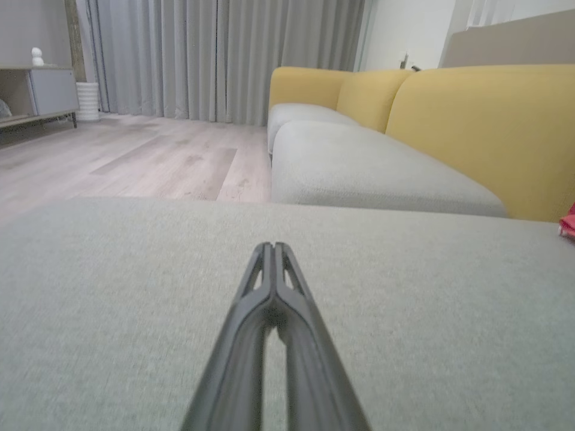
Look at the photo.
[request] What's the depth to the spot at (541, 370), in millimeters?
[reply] ~209mm
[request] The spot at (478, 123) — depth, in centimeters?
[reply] ~93.6cm
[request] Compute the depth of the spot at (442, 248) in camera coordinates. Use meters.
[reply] ~0.352m
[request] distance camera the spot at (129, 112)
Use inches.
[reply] ~134.4in
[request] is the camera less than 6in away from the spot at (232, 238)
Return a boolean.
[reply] false
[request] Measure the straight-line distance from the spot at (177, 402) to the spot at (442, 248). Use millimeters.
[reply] ~320mm
